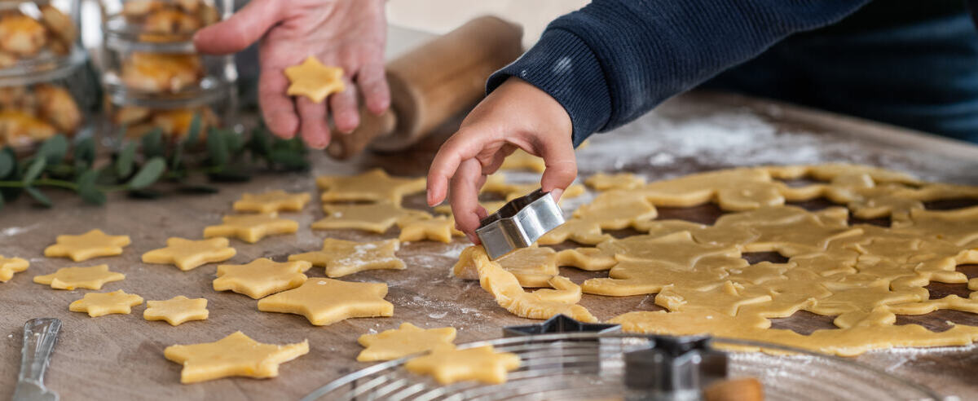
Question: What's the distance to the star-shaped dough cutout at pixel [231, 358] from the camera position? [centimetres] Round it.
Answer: 81 centimetres

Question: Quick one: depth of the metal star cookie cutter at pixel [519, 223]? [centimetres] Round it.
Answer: 91 centimetres

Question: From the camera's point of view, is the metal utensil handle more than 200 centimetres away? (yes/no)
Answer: No

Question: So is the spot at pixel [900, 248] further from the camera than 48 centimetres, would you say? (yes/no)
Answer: Yes

